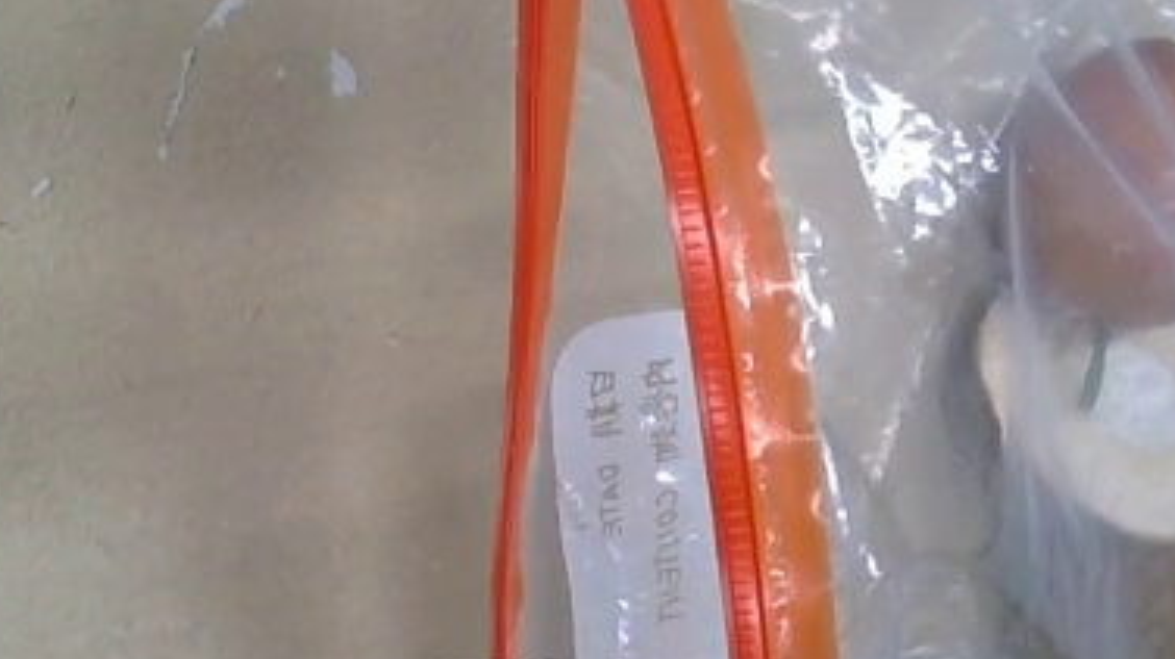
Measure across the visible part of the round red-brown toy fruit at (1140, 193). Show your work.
Physical size ≈ 7.7 cm
Endpoints: (1140, 42), (1140, 326)
Size in the image = 326 - 42 = 284 px
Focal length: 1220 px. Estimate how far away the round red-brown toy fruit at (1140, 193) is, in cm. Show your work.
Depth = focal length * physical size / size in the image = 1220 * 7.7 / 284 = 33.1 cm
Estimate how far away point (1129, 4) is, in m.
0.322
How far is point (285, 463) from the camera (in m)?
0.215
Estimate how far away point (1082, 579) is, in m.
0.351
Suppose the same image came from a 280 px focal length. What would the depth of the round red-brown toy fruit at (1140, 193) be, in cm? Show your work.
Depth = focal length * physical size / size in the image = 280 * 7.7 / 284 = 7.6 cm
